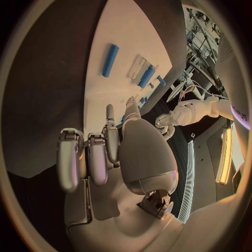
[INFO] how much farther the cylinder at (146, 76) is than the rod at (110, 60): 76 mm
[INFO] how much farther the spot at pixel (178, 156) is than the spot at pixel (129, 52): 1328 mm
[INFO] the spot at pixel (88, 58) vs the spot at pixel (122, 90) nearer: the spot at pixel (88, 58)
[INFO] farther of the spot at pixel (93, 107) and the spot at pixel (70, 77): the spot at pixel (93, 107)
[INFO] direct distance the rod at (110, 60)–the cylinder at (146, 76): 117 mm
